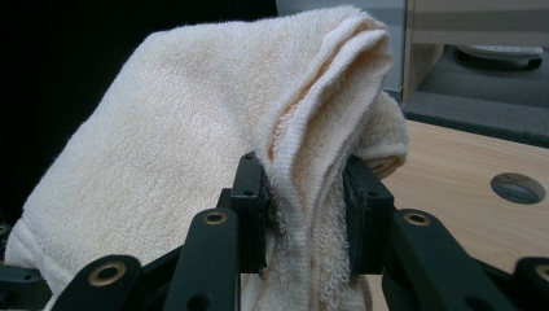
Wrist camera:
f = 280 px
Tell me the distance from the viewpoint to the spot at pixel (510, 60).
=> 1452mm
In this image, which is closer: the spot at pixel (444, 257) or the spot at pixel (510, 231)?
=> the spot at pixel (444, 257)
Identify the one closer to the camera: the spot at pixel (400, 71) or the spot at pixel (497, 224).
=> the spot at pixel (497, 224)
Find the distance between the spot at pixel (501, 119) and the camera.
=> 1214mm
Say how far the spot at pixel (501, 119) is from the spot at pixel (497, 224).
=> 1203mm
